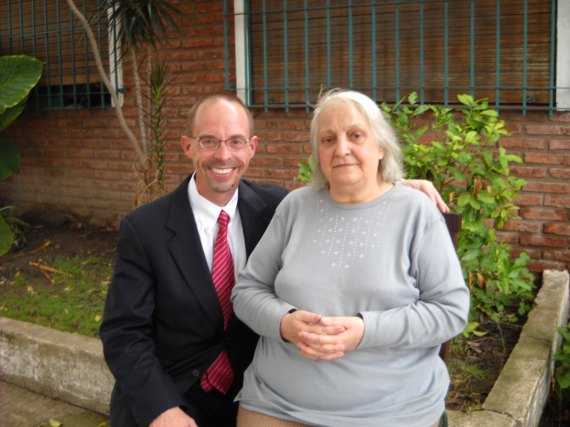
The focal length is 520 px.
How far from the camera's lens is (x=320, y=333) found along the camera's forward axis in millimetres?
1671

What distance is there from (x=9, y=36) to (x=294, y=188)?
4265mm

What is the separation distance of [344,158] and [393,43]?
299cm

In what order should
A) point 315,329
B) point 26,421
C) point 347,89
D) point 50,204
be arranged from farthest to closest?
point 50,204
point 347,89
point 26,421
point 315,329

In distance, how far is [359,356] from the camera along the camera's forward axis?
174 centimetres

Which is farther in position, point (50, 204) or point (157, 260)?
point (50, 204)

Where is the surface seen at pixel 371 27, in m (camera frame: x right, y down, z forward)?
(0.75, -1.62, 4.56)

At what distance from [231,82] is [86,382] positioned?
122 inches

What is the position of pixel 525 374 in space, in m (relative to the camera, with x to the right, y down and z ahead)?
(1.19, 0.80, 2.59)

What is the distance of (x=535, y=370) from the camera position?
2.63 metres

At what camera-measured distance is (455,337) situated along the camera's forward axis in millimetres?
3020

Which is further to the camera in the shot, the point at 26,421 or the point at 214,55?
the point at 214,55

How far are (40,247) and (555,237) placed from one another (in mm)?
4955

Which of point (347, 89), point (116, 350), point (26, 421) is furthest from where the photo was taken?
point (347, 89)

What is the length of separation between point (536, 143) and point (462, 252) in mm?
1488

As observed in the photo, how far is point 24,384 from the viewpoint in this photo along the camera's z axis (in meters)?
3.56

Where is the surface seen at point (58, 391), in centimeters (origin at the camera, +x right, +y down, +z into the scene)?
(-146, 115, 338)

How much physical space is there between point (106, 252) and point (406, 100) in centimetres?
333

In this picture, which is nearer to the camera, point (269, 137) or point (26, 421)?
point (26, 421)

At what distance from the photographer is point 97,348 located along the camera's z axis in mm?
3211

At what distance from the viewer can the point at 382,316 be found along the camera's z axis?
1686mm

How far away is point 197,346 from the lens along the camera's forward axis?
2164 millimetres

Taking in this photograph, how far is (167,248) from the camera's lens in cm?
210
